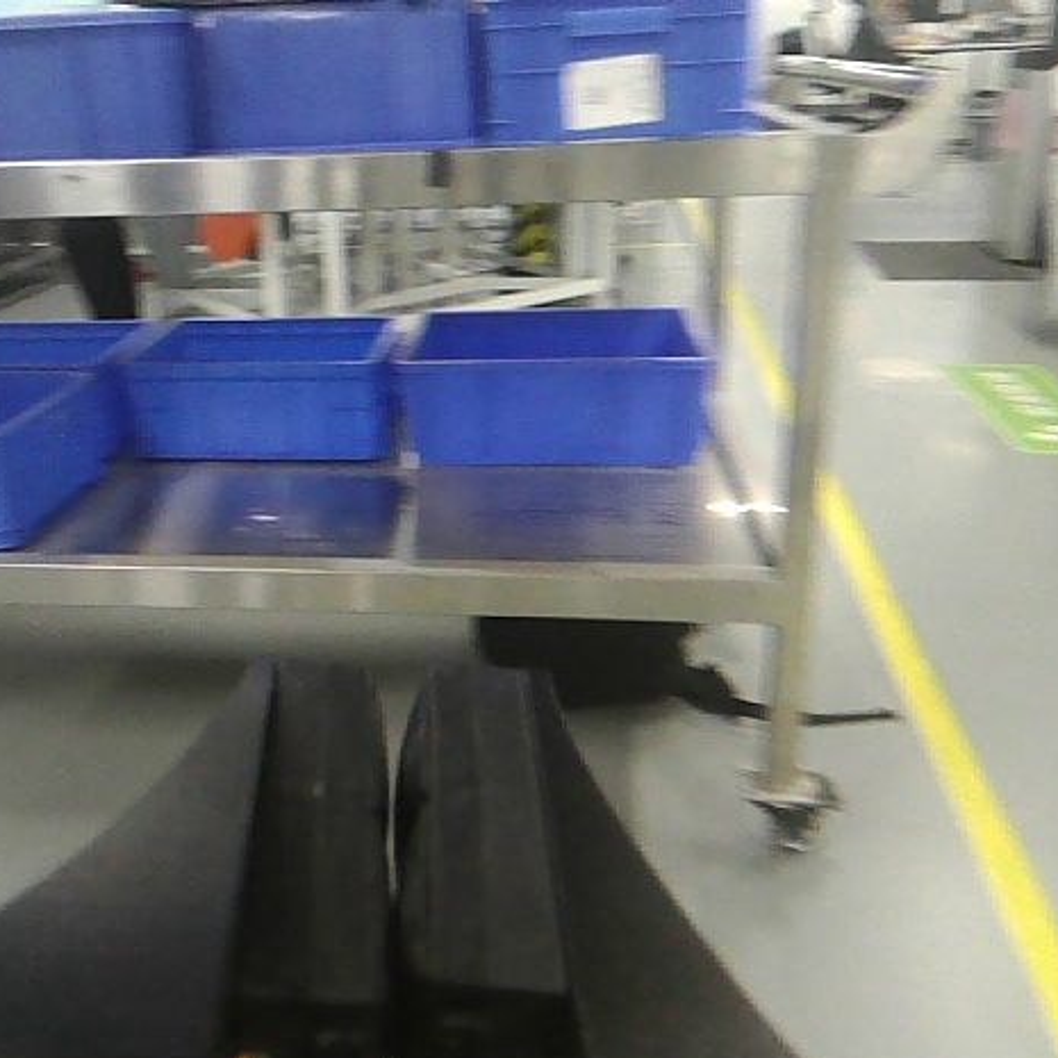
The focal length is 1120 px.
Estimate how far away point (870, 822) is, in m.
1.621
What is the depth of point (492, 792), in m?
0.088
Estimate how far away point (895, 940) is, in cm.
143.3
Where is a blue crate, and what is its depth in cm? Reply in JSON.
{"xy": [508, 387], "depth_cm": 145.8}
